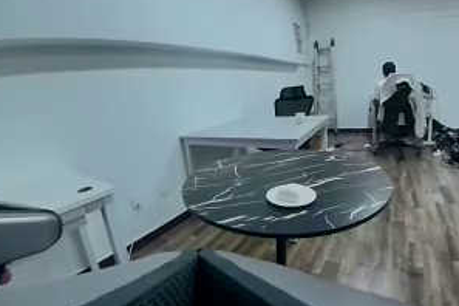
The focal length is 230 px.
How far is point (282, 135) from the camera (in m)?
1.451
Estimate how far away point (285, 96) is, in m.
2.851
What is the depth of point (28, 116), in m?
1.070
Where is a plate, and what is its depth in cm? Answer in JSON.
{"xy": [289, 195], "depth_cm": 69.7}
